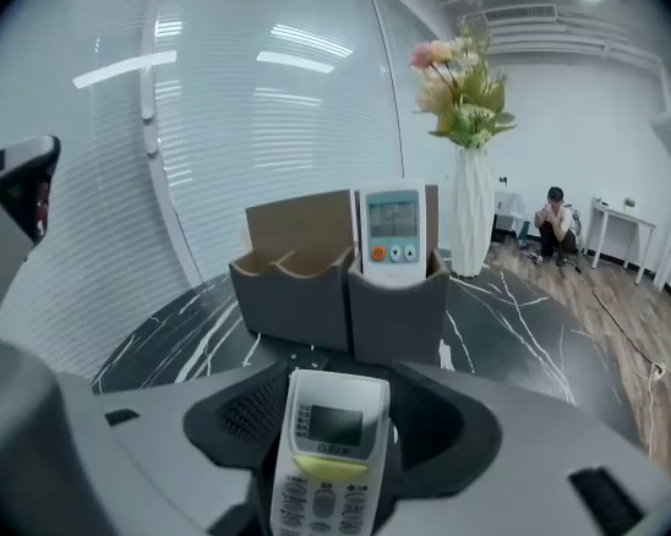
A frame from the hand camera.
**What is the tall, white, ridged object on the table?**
A flower vase

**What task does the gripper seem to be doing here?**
Handling a remote control

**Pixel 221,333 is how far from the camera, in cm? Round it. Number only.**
26

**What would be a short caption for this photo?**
Gripper at a dark marbled table

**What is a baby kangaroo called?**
A joey

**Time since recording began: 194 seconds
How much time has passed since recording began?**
194 seconds

